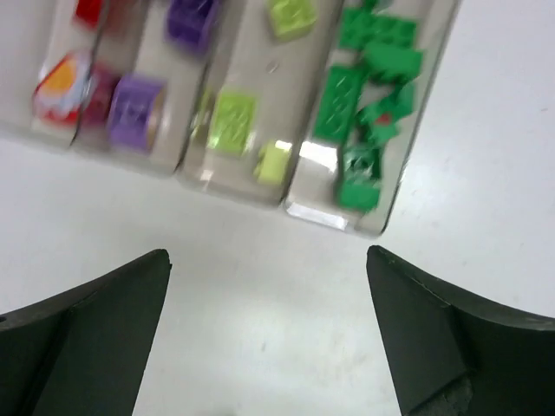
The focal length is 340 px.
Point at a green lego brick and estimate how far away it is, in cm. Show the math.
Position in the image: (236, 108)
Edge pixels: (224, 151), (239, 94)
Size in pixels = sqrt((239 - 224)^2 + (151 - 94)^2) = 59 px
Actual size ≈ 4.7 cm
Distance from the camera = focal length * actual size / size in pixels = 340 * 4.7 / 59 = 27.1 cm
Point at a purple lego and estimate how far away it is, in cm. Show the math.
Position in the image: (192, 17)
Edge pixels: (167, 16), (212, 27)
Size in pixels = sqrt((212 - 167)^2 + (27 - 16)^2) = 46 px
Actual size ≈ 3.3 cm
Distance from the camera = focal length * actual size / size in pixels = 340 * 3.3 / 46 = 24.4 cm
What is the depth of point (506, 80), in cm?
29.5
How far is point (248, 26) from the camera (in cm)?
29.0
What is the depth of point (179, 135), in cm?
30.1
